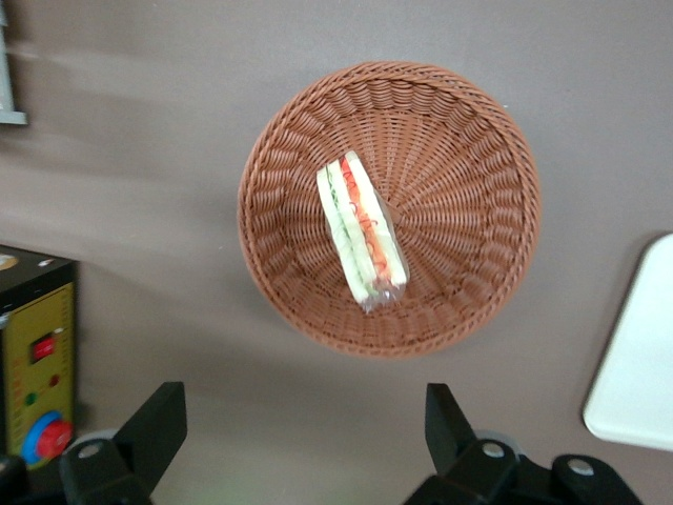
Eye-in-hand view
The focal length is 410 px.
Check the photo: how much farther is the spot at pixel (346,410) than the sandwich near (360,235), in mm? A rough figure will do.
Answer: around 168 mm
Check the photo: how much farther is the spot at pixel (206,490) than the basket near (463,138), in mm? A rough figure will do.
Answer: around 167 mm
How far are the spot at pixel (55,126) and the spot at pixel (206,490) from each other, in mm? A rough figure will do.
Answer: around 509 mm
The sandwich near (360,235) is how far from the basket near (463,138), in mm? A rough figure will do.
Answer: around 155 mm
